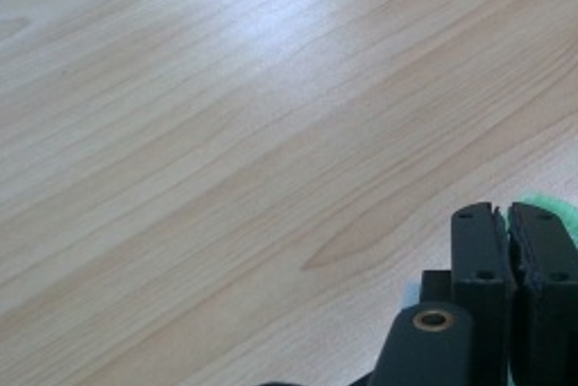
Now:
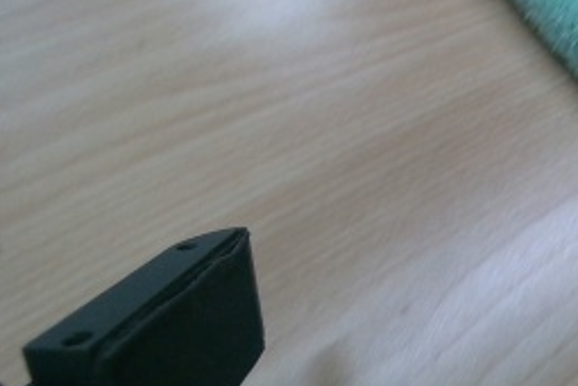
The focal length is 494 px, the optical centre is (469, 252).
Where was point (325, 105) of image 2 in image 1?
out of view
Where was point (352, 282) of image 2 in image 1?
out of view
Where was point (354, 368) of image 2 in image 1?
out of view
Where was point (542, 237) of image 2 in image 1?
out of view
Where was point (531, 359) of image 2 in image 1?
out of view
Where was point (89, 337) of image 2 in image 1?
on the gripper
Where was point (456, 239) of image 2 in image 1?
out of view
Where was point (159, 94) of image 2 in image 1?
out of view
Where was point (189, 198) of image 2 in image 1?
out of view
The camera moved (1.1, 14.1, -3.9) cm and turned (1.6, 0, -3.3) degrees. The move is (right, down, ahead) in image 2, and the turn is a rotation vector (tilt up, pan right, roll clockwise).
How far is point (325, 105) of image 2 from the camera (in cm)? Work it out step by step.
Match in image 1: out of view, so can't triangulate
Depth ≈ 15.6 cm
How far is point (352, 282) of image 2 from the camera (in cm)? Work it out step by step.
Match in image 1: out of view, so can't triangulate
Depth ≈ 13.0 cm
